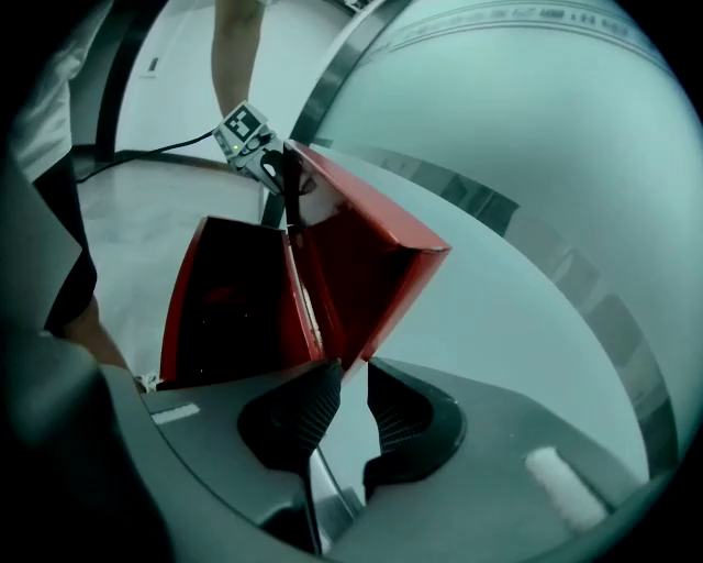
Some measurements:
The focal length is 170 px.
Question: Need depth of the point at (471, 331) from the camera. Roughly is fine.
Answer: Approx. 151mm.

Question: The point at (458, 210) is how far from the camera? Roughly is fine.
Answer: Approx. 175mm.

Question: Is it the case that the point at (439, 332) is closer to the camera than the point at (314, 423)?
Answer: No.

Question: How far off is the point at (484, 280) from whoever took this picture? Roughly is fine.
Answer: Approx. 148mm.

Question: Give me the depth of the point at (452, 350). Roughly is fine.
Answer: Approx. 164mm.

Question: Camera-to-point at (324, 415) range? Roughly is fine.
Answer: Approx. 84mm.

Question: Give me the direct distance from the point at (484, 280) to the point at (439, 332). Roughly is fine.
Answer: Approx. 78mm.

